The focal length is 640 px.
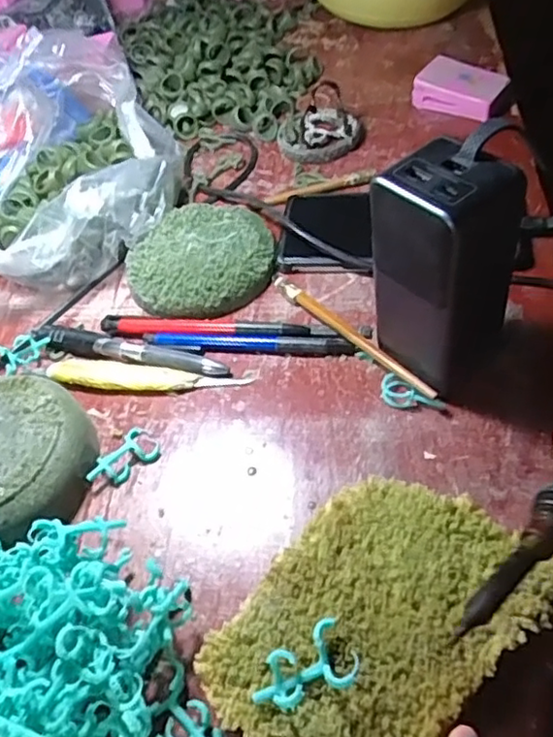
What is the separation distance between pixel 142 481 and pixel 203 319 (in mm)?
118

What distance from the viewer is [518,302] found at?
0.400 meters

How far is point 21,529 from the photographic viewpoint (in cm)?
33.1

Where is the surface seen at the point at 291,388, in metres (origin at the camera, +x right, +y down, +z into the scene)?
(0.009, 0.012, 0.388)

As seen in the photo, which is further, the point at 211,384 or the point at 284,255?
the point at 284,255

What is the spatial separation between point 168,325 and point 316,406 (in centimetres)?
11.7

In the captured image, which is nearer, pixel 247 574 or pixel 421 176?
pixel 421 176

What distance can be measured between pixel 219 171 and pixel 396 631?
39.5cm

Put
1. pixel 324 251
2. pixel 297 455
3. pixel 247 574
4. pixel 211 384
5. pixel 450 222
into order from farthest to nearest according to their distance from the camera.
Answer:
pixel 324 251, pixel 211 384, pixel 297 455, pixel 247 574, pixel 450 222

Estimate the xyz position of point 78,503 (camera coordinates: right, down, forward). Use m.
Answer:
(-0.108, 0.073, 0.353)

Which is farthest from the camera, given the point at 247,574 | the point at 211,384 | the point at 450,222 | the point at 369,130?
the point at 369,130

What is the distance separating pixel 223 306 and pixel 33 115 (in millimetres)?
248

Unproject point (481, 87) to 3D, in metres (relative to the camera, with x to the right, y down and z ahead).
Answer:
(0.173, -0.237, 0.524)

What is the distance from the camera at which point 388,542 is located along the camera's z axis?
11.14 inches

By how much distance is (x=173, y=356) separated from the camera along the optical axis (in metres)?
0.406

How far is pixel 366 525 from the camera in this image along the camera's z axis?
290mm

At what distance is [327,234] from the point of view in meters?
0.502

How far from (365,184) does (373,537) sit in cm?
30.2

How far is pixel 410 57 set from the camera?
2.006ft

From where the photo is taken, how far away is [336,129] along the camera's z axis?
53.9cm

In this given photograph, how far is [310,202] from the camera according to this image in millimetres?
489

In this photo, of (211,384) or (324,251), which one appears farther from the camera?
(324,251)

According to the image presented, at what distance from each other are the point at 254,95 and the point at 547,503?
1.560 feet
